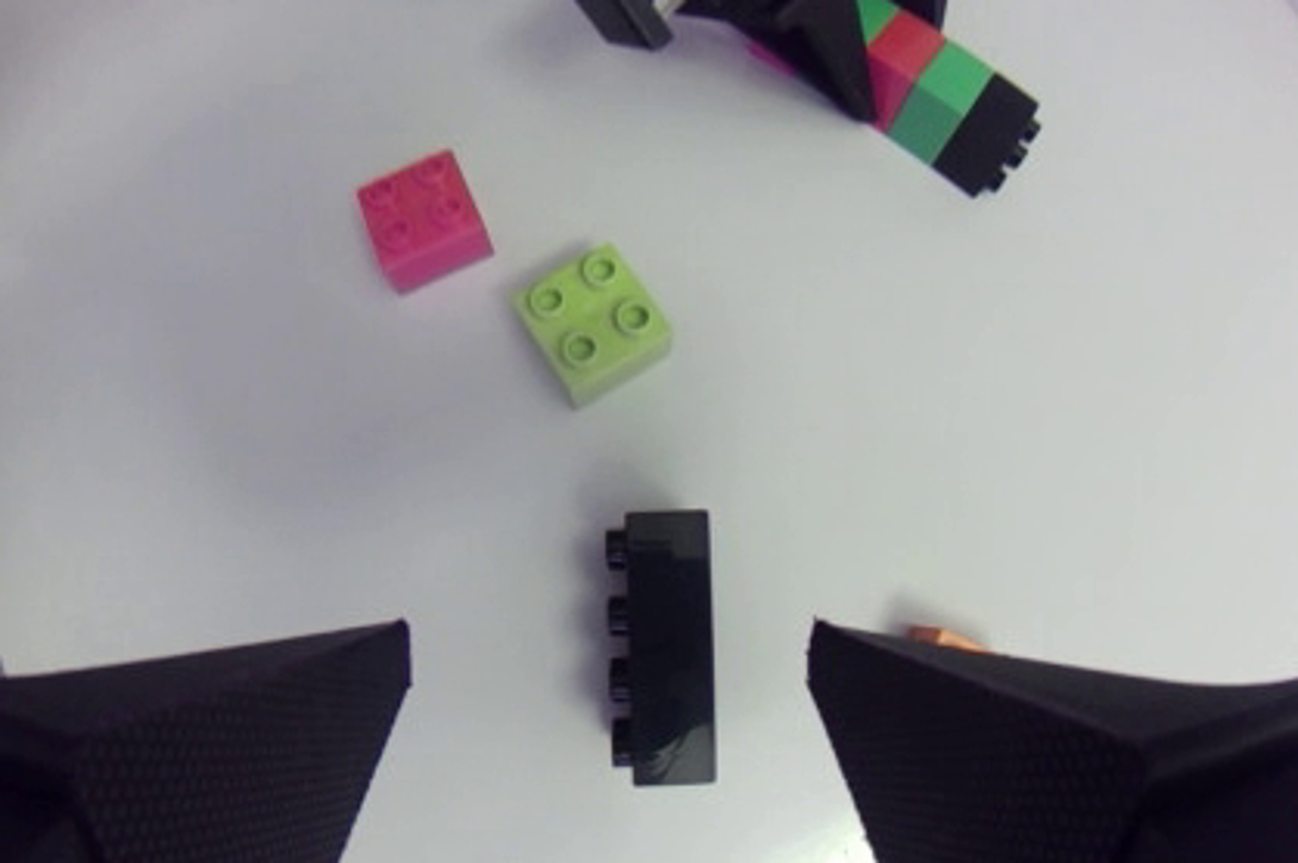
> What's the grasp width for the green brick located at (594,321) in mm?
32 millimeters
